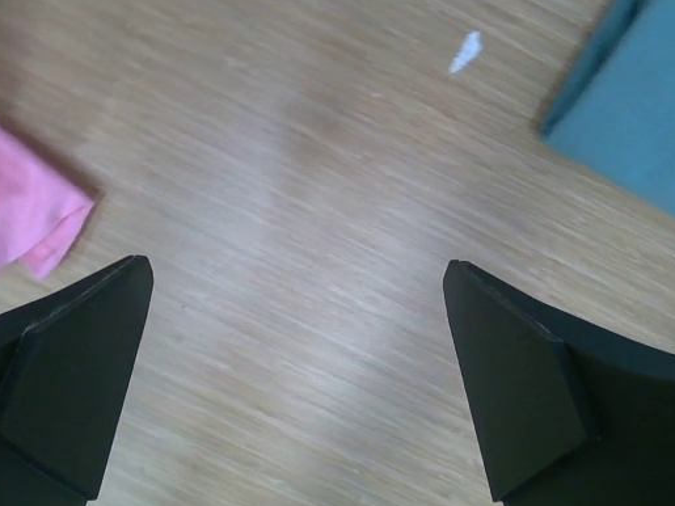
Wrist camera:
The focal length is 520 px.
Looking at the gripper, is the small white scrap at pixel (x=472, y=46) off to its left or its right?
right

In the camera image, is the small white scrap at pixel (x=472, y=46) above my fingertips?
yes

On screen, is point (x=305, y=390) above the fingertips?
no

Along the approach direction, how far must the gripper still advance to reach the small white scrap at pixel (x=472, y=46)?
about 8.1 in

